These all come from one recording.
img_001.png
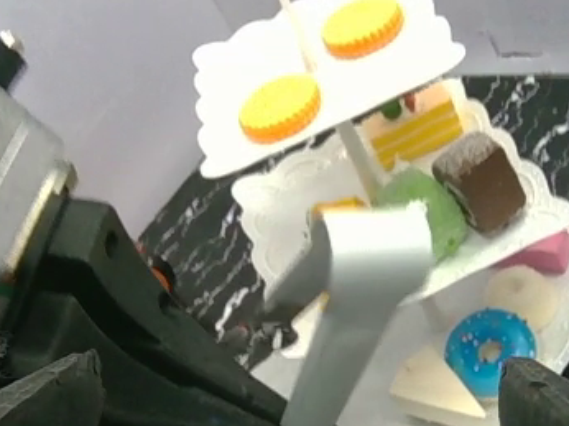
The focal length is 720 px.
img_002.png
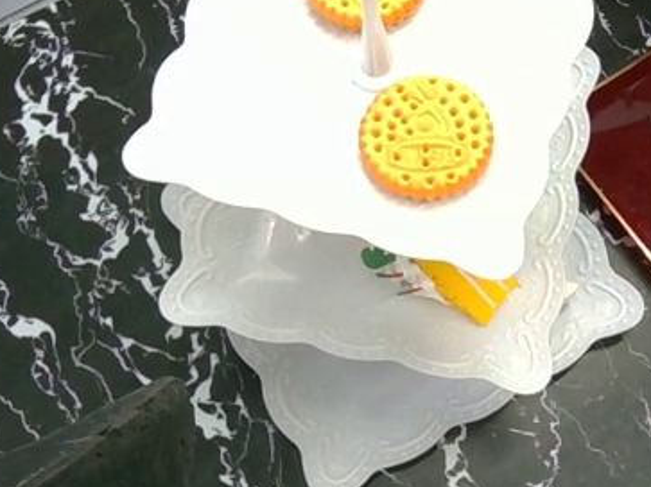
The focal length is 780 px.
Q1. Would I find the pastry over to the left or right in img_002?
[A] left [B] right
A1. B

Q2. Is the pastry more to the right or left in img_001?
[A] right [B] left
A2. A

